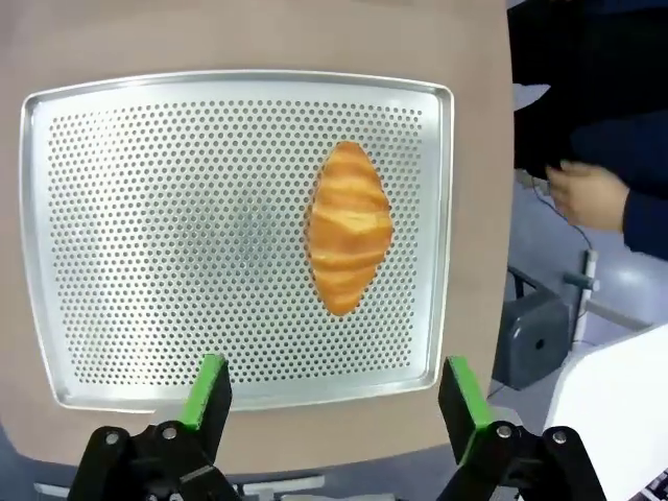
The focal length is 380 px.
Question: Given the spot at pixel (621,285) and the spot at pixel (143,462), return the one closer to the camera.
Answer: spot at pixel (143,462)

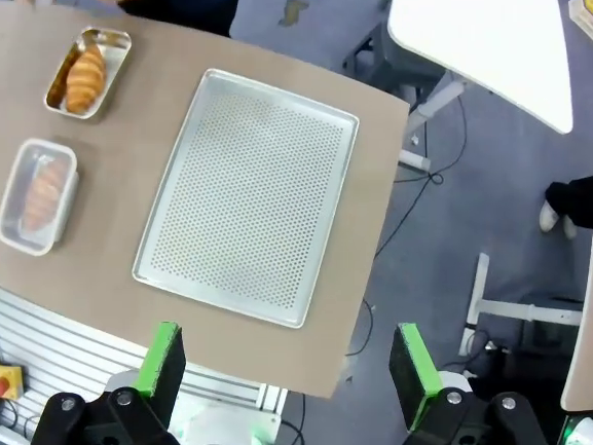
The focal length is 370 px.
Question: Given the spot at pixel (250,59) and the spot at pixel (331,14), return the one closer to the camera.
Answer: spot at pixel (250,59)

